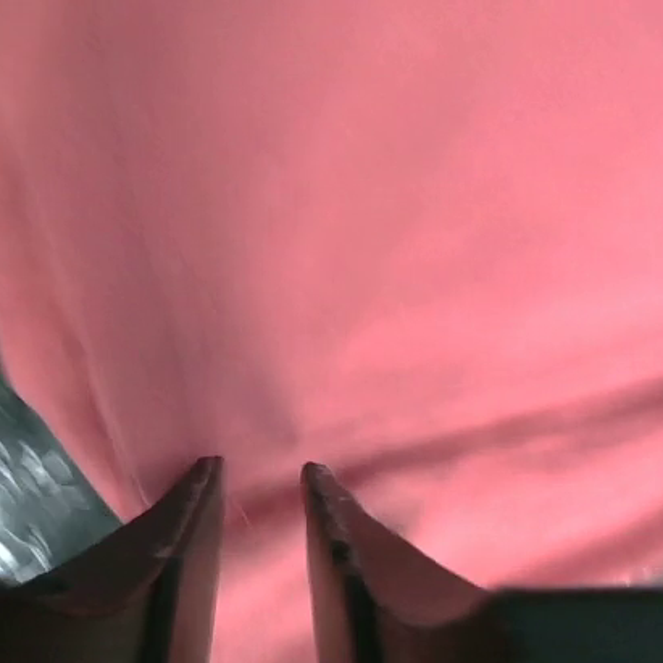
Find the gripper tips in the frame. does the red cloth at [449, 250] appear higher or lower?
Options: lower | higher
higher
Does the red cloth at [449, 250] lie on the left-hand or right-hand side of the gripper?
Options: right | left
right
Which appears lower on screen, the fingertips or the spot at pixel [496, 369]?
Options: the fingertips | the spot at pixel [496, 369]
the fingertips
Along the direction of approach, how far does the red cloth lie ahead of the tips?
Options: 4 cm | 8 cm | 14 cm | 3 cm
4 cm
